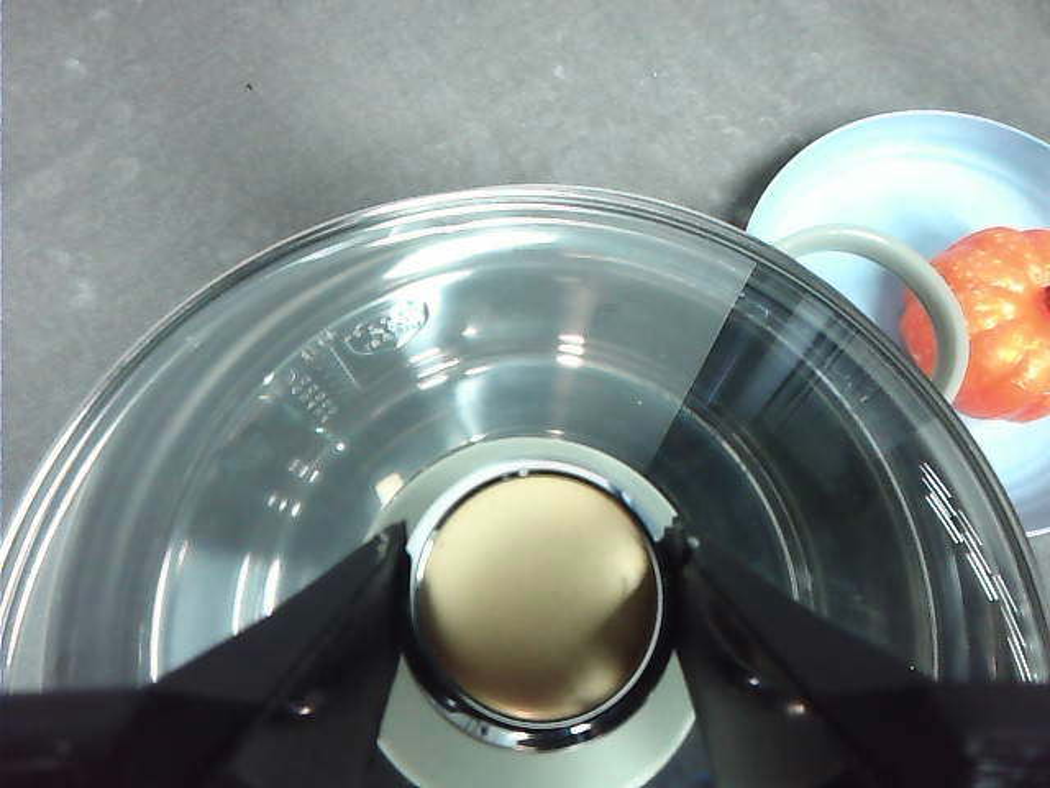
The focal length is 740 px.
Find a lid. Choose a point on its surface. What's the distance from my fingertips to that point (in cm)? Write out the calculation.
Where the fingertips would meet: at (536, 545), depth ≈ 13.3 cm
Lid: at (410, 335), depth ≈ 18.9 cm
Forward = object depth − fingertip depth = 18.9 − 13.3 = 5.6 cm
Right of the fingertips ≈ -3.2 cm
Down from the fingertips ≈ -4.2 cm
Straight-line distance = √(forward² + right² + down²) = √(5.6² + (-3.2)² + (-4.2)²) = 7.7 cm
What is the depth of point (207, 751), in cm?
6.4
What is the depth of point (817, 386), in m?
0.185
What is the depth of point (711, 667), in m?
0.102
